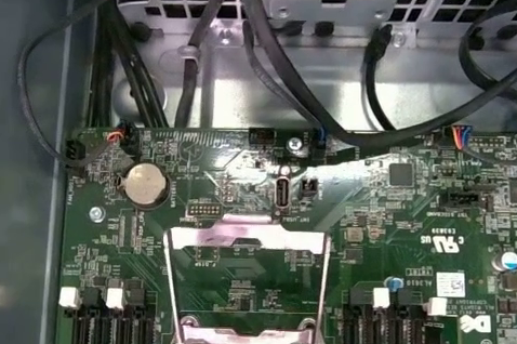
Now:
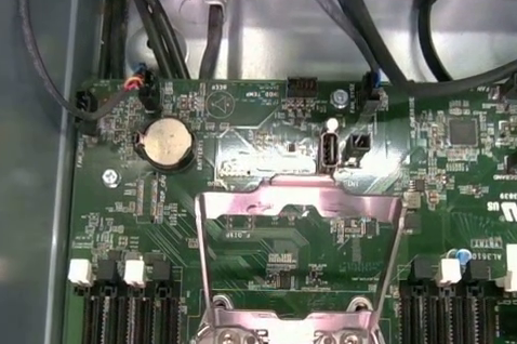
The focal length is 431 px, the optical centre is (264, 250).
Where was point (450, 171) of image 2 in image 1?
[389, 209]
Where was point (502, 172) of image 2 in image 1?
[434, 209]
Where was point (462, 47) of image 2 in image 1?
[405, 95]
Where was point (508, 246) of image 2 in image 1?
[438, 274]
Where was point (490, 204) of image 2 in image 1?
[423, 238]
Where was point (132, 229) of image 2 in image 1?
[115, 259]
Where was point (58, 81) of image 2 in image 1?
[51, 132]
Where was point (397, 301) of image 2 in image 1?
[340, 321]
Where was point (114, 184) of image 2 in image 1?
[99, 219]
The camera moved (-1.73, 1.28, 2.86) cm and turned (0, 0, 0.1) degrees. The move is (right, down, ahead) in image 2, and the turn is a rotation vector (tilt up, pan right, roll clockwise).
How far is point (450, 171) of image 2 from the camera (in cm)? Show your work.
Match in image 1: (389, 209)
Lens distortion: small
With the camera's turn undone = (389, 209) rotated by (0, 0, -0.1) degrees = (389, 209)
Parallax in x = 389 − 450 = -61 px
Pixels from centre = 389 − 264 = 125 px
Depth = (focal length × move right − pixels from centre × move ahead) ÷ parallax = (431 × (-1.73) − 125 × 2.86) ÷ (-61) = (-745.63 − 357.5) ÷ (-61) = -1103.13 ÷ (-61) = 18.1 cm
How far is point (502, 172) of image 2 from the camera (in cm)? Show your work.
Match in image 1: (434, 209)
Lens distortion: small
With the camera's turn undone = (434, 209) rotated by (0, 0, -0.1) degrees = (434, 209)
Parallax in x = 434 − 502 = -68 px
Pixels from centre = 434 − 264 = 170 px
Depth = (focal length × move right − pixels from centre × move ahead) ÷ parallax = (431 × (-1.73) − 170 × 2.86) ÷ (-68) = (-745.63 − 486.2) ÷ (-68) = -1231.83 ÷ (-68) = 18.1 cm
